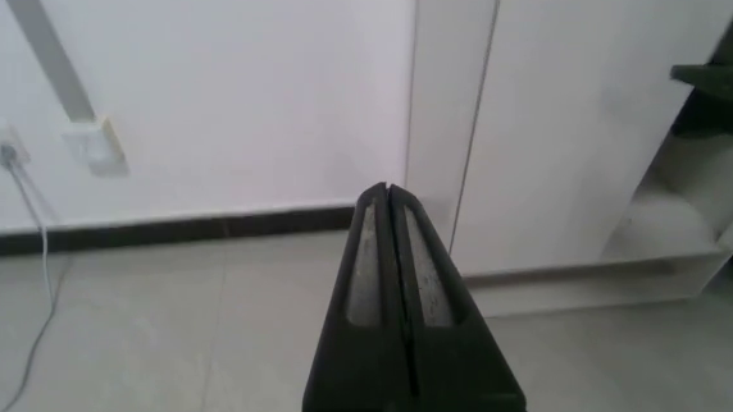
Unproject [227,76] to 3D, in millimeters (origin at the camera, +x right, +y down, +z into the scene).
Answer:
(-189, -177, 562)

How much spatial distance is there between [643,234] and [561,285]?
0.136 m

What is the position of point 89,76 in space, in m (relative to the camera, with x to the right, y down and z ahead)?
(-0.365, -0.171, 0.536)

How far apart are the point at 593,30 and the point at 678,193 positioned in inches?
16.95

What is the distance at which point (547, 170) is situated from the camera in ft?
1.490

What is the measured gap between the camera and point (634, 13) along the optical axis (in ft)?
1.191

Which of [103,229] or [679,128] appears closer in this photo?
[679,128]

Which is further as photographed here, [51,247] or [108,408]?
[51,247]

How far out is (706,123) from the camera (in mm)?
499

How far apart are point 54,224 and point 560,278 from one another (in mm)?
812

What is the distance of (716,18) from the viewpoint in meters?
0.377

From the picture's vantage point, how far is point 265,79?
0.573 meters

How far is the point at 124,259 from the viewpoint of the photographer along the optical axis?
690 millimetres

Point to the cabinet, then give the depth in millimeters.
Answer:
(560, 122), 418 millimeters

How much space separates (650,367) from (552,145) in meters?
0.386

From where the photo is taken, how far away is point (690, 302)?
665mm

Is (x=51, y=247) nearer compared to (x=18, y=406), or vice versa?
(x=18, y=406)

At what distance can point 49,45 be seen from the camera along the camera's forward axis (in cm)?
50.0
